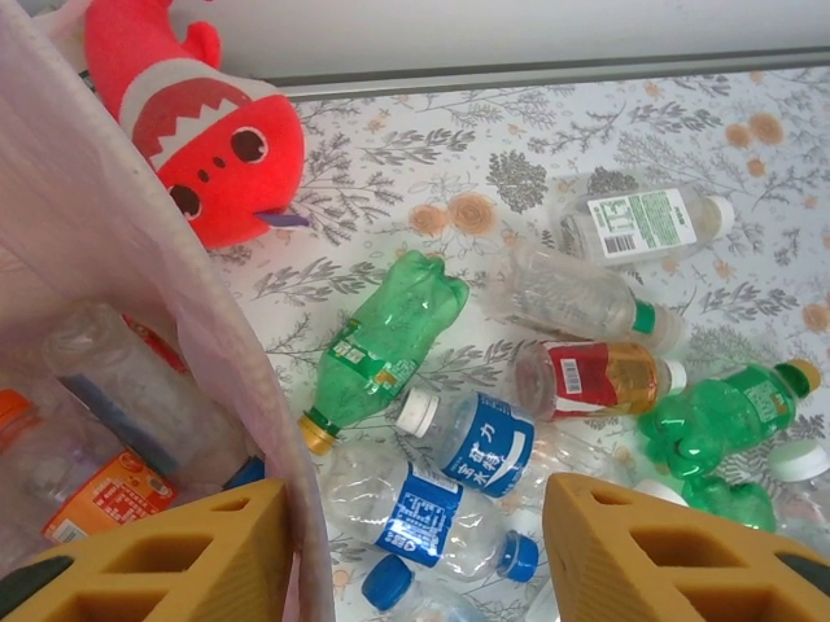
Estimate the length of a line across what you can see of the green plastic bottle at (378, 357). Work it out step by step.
Actual size ≈ 5.7 cm
Edge pixels: (343, 329), (407, 380)
Size in the image = √((407 − 343)² + (380 − 329)²) = 82 px
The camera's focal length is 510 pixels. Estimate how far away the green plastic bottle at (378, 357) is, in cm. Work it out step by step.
Distance = focal length × actual size / size in the image = 510 × 5.7 / 82 = 35.5 cm
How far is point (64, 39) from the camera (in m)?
0.333
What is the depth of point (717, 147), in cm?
52.5
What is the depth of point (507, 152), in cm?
47.5
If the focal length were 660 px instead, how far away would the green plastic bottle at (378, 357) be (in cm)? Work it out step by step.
Distance = focal length × actual size / size in the image = 660 × 5.7 / 82 = 45.9 cm
